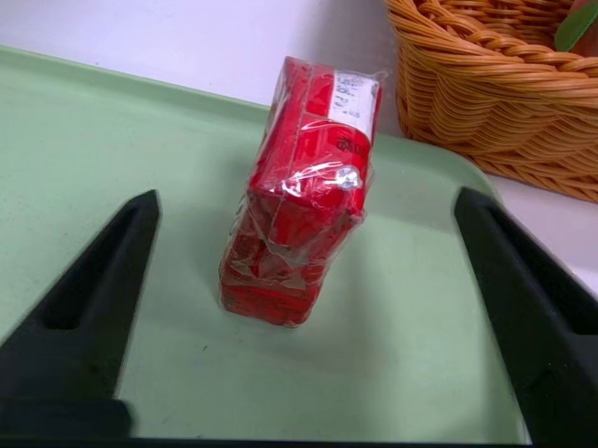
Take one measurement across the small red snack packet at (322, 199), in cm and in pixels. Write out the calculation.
Physical size: about 2.7 cm
Edges: (249, 177), (364, 213)
Size in pixels = sqrt((364 - 249)^2 + (213 - 177)^2) = 121 px
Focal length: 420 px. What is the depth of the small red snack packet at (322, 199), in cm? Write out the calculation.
Distance from the camera = focal length * physical size / size in pixels = 420 * 2.7 / 121 = 9.4 cm
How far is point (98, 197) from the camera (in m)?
0.187
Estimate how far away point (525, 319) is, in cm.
8.6
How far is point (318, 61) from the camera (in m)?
0.255
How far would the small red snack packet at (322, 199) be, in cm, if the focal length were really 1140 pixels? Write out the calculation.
Distance from the camera = focal length * physical size / size in pixels = 1140 * 2.7 / 121 = 25.4 cm
